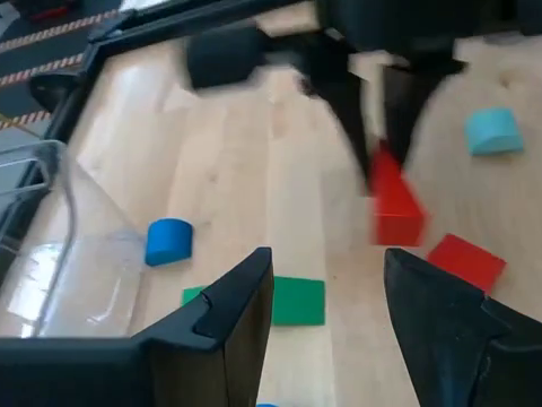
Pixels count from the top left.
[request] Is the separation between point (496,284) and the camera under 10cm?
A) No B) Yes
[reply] A
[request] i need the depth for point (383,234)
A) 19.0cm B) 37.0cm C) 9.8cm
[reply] A
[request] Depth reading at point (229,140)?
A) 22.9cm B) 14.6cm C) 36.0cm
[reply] C
